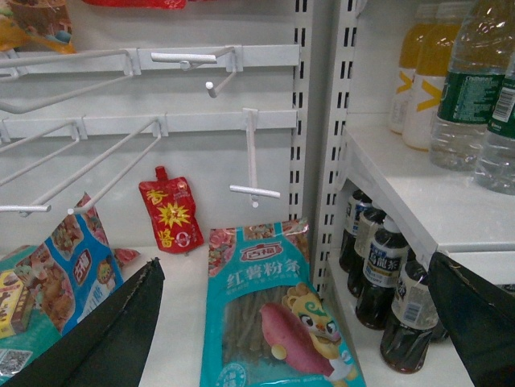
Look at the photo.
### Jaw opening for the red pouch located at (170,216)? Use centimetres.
9 centimetres

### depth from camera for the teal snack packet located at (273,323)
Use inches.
17 inches

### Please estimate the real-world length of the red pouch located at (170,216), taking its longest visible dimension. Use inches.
7 inches

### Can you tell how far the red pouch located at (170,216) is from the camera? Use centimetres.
62 centimetres

